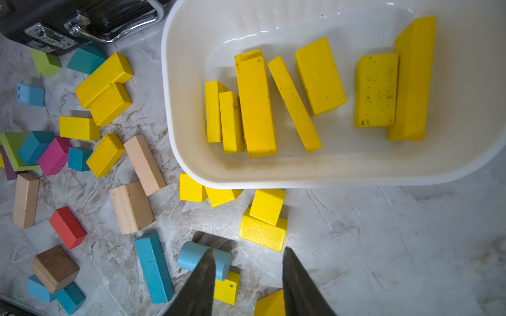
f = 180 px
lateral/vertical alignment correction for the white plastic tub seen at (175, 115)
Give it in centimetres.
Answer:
7.0 cm left; 4.7 cm up
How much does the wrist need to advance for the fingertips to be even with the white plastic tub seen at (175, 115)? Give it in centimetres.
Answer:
10.0 cm
